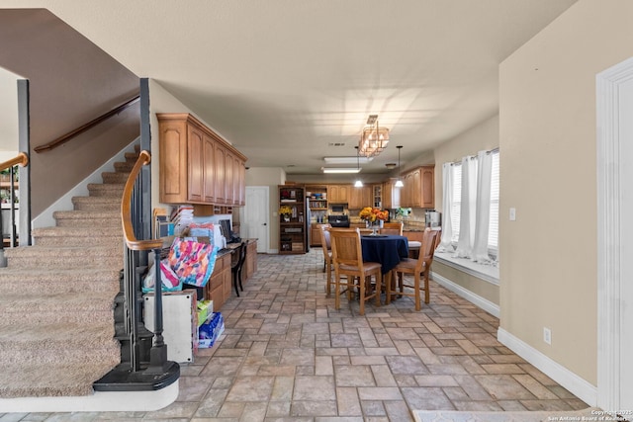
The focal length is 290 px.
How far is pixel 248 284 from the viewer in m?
4.90

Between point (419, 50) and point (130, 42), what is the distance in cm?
238

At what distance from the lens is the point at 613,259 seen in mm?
1675

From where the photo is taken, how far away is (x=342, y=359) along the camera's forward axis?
241cm

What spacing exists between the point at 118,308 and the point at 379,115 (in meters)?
3.67

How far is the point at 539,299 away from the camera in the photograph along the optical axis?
2.22 m

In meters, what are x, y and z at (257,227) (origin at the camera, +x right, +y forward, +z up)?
(-1.73, 8.44, -0.50)

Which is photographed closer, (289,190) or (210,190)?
(210,190)

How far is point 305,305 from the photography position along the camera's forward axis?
3.78 metres

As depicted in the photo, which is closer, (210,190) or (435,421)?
(435,421)

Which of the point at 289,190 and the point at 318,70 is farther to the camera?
the point at 289,190

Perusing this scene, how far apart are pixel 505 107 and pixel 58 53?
511cm

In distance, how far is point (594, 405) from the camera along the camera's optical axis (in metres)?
1.77

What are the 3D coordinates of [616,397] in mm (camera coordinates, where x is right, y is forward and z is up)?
(1758, 1677, -1095)

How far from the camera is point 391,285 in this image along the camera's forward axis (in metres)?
4.01

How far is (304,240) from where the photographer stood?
8.45 m

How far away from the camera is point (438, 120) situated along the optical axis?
4207 millimetres

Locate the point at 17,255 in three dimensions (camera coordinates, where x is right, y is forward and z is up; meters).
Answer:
(-2.98, 2.85, -0.44)

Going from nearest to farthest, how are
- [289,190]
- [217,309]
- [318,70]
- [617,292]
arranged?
1. [617,292]
2. [318,70]
3. [217,309]
4. [289,190]

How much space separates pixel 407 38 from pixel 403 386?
8.56 feet

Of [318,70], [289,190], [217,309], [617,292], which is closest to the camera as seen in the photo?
[617,292]

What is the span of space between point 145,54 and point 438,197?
5.22 meters

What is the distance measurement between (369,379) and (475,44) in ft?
9.11
